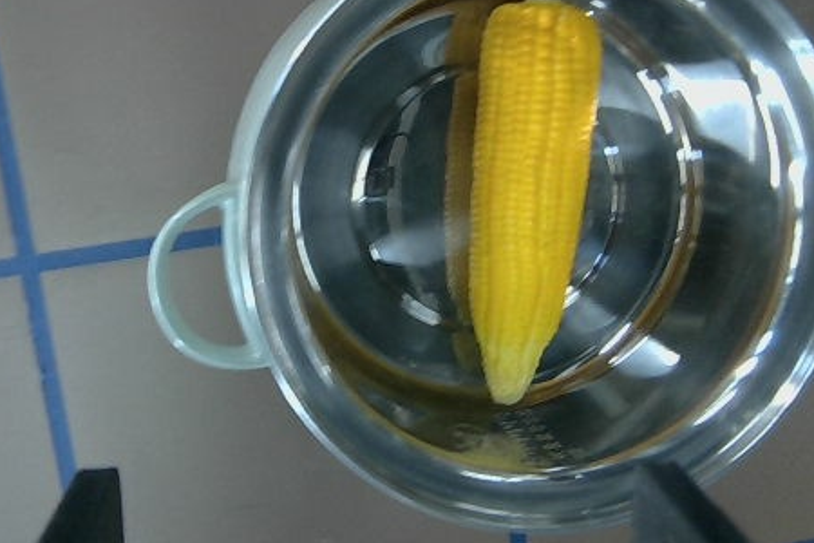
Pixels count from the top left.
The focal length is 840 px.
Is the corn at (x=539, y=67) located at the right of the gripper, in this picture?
Yes.
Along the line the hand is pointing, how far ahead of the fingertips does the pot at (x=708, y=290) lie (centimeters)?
Around 21.6 centimeters.
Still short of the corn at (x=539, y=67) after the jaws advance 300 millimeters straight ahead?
No.
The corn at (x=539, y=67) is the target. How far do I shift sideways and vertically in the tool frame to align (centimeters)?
8.4 centimeters right, then 8.5 centimeters up.
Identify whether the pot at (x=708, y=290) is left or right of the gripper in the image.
Right.
